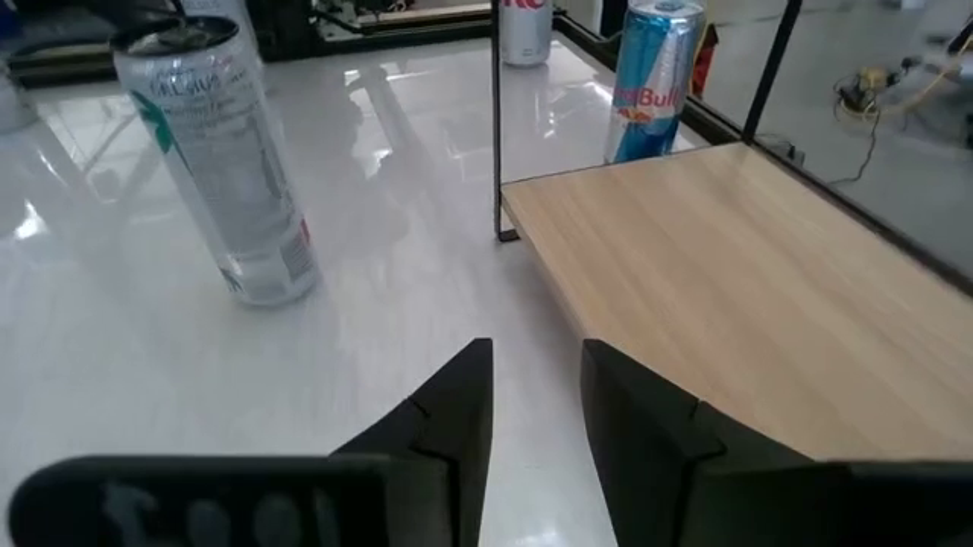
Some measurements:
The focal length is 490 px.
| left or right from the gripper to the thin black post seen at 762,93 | right |
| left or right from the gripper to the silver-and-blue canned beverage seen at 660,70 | right |
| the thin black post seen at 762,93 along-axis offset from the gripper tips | 28.5 centimeters |
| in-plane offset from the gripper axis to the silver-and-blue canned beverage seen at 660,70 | 10.7 centimeters to the right / 6.9 centimeters up |
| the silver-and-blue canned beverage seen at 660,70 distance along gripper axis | 27.5 centimeters |
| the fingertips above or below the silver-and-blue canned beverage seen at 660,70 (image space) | below |
